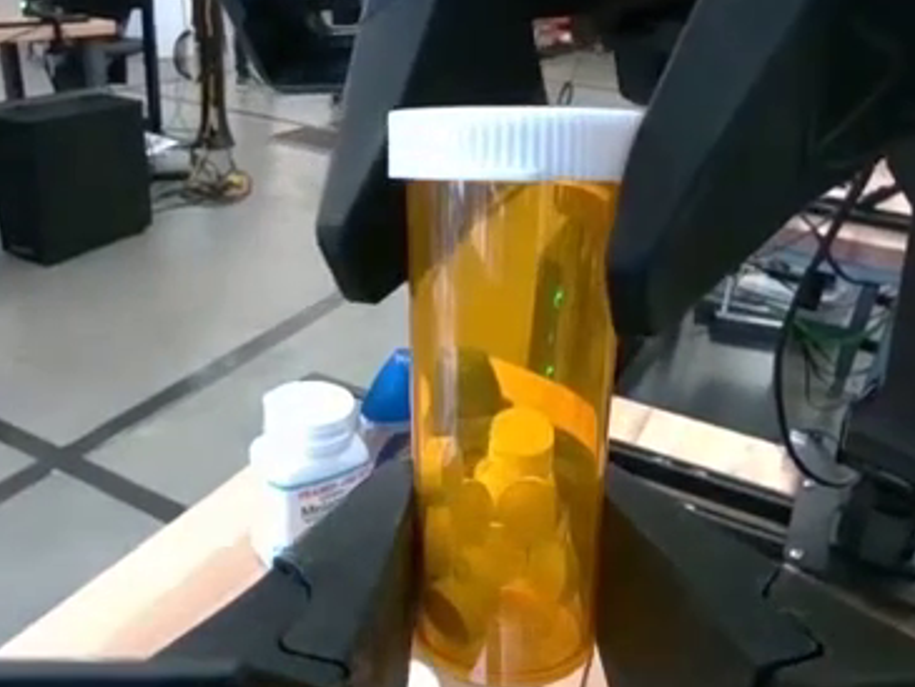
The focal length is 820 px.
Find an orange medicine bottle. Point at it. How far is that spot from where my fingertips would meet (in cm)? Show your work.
Where the fingertips would meet: at (514, 504), depth ≈ 11.0 cm
Orange medicine bottle: at (510, 171), depth ≈ 8.1 cm
Ahead = object depth − fingertip depth = 8.1 − 11.0 = -2.9 cm
Right of the fingertips ≈ -0.3 cm
Down from the fingertips ≈ -3.8 cm
Distance = √(ahead² + right² + down²) = √((-2.9)² + (-0.3)² + (-3.8)²) = 4.8 cm
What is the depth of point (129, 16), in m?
3.794
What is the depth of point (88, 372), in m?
2.481
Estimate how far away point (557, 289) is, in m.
0.085
